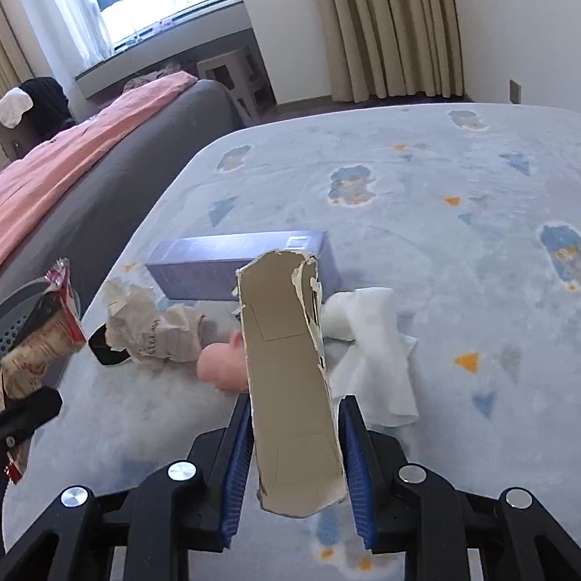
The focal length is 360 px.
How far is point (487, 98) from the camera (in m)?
1.18
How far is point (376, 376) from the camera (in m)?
0.18
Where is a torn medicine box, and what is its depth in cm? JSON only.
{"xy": [278, 289], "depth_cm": 11.4}
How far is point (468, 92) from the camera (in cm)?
141.3
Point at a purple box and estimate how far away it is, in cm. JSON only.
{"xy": [187, 268], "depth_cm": 27.0}
